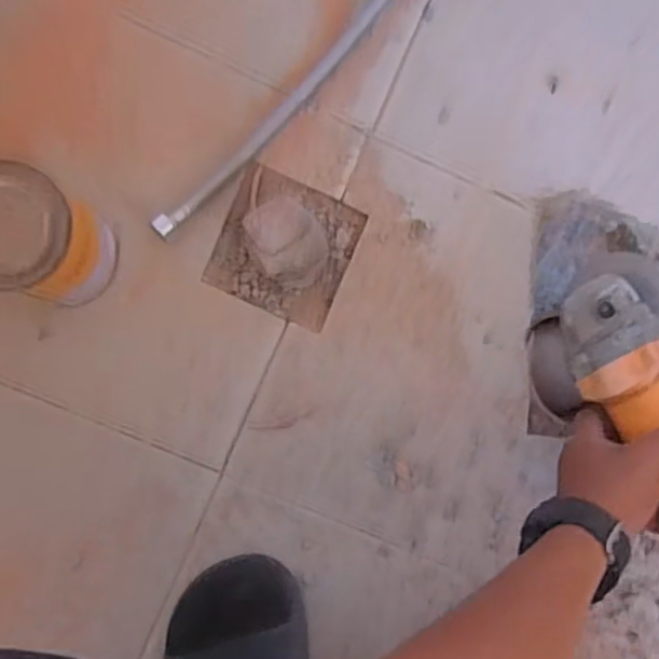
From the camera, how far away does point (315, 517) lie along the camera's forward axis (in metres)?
0.575

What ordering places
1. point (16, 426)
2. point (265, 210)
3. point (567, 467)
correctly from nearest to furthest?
point (567, 467), point (265, 210), point (16, 426)

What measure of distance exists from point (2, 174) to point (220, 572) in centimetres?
30.9

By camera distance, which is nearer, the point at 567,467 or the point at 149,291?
the point at 567,467

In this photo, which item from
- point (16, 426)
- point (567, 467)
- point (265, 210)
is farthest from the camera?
point (16, 426)

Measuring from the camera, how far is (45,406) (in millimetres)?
583

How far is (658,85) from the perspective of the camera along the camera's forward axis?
0.595 metres

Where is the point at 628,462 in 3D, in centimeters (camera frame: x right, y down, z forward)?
(19.9, 8.9, 44.5)

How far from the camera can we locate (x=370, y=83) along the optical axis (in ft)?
1.968

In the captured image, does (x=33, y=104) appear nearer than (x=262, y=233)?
No

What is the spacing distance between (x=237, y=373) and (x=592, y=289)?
28.7cm

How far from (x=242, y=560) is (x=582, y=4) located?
532 mm

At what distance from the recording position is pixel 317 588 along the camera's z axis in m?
0.568

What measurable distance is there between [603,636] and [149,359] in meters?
0.439

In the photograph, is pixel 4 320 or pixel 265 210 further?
pixel 4 320

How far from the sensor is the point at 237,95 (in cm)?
59.8

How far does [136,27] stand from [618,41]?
15.43 inches

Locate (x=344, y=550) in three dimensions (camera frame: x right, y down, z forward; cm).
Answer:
(1.4, 18.3, 57.2)

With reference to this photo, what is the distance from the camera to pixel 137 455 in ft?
1.899

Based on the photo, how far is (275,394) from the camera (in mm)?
581

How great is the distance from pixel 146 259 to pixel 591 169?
14.61 inches

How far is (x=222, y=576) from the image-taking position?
1.770 feet

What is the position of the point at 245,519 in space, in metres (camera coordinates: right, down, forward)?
(-0.065, 0.154, 0.573)
